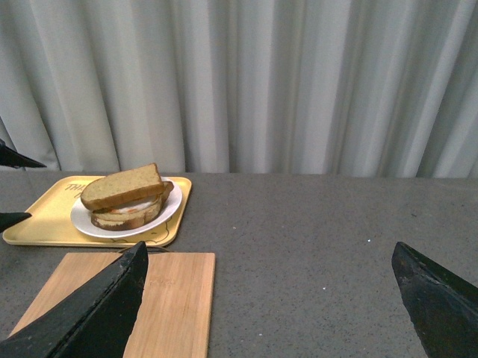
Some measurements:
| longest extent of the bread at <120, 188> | 13.7 cm |
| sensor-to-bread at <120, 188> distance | 51.9 cm |
